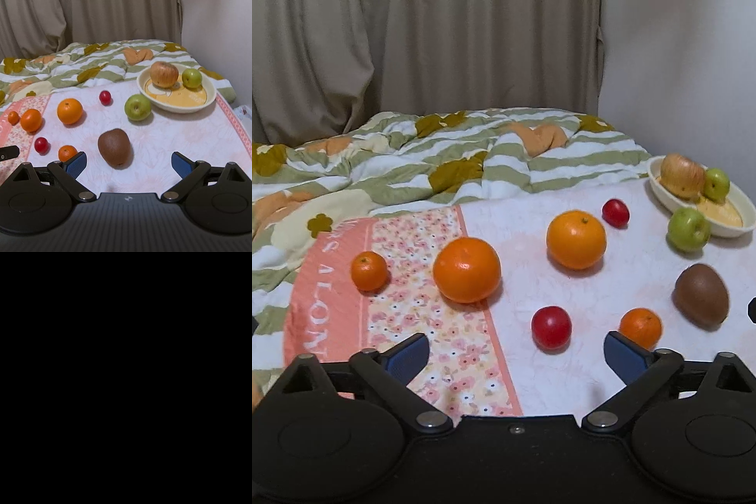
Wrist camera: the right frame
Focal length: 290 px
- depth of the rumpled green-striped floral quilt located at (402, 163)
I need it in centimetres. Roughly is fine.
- 79 centimetres.
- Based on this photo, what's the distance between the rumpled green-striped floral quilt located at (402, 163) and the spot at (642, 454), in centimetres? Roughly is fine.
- 87 centimetres.
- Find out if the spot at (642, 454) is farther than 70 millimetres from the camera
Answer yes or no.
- No.
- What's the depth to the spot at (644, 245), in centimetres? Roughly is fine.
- 31 centimetres.
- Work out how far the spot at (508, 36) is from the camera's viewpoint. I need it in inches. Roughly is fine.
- 44 inches.
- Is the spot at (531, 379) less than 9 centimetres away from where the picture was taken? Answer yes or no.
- No.
